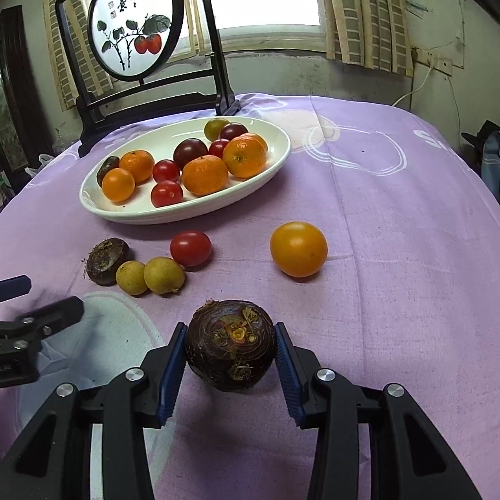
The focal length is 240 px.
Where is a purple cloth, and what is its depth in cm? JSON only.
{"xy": [425, 295], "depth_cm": 13.4}
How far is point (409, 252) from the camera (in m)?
0.16
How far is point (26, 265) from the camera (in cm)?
22.5
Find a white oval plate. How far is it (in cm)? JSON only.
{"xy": [161, 140], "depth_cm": 33.4}
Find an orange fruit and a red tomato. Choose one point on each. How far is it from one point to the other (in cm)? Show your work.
Orange fruit: at (298, 245), depth ≈ 14.8 cm
Red tomato: at (191, 247), depth ≈ 17.0 cm
Offset in the image plane ≈ 7.1 cm
Depth offset = 17.0 - 14.8 = 2.2 cm
Total distance = √(offset in the image plane² + depth offset²) = √(7.1² + 2.2²) = 7.4 cm
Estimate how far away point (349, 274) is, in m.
0.16
